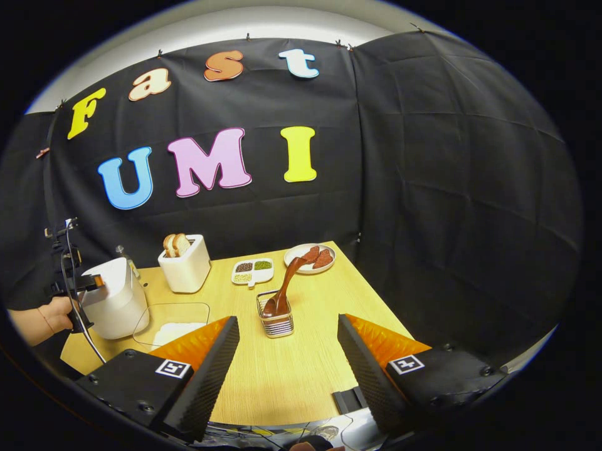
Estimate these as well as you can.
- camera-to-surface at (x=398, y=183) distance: 84.3 cm
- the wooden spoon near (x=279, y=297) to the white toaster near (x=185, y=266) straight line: 36.4 cm
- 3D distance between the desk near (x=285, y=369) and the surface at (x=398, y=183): 91.1 cm
